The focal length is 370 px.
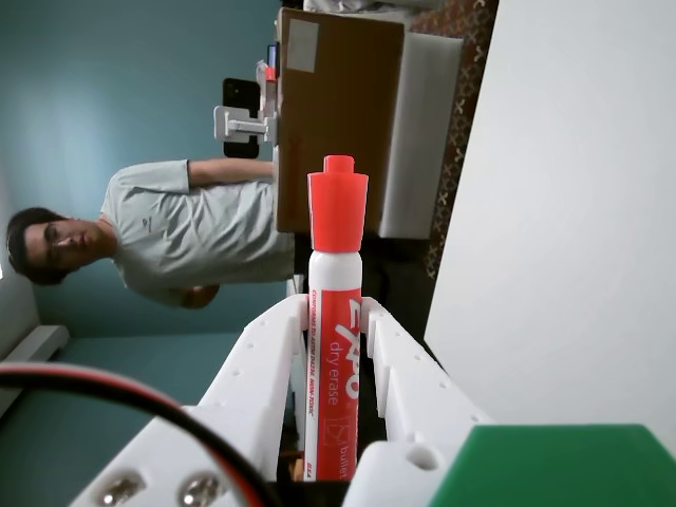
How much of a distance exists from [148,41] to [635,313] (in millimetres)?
3132

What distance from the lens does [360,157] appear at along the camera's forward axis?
104.0 centimetres

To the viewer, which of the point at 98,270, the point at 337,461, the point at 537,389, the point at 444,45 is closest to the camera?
the point at 337,461

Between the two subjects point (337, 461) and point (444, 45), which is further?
point (444, 45)

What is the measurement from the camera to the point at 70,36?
8.019 ft

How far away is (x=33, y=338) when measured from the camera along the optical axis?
3158 millimetres

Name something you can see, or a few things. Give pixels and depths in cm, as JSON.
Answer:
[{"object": "person", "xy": [158, 238], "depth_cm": 120.2}, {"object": "red marker", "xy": [335, 337], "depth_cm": 14.0}]

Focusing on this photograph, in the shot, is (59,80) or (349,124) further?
(59,80)

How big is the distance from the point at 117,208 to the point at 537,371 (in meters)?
1.24

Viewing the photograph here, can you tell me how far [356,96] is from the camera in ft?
3.20

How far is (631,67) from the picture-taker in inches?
9.65

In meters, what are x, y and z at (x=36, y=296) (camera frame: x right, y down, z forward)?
(-2.641, 0.333, 3.222)

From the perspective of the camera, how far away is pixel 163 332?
138.05 inches

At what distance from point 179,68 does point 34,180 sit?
4.507 ft

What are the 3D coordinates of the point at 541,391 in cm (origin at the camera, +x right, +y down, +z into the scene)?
(19.5, 12.6, 34.9)

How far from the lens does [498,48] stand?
1.266 feet

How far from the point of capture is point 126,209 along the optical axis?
3.855 feet

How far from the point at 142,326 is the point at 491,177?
3720mm
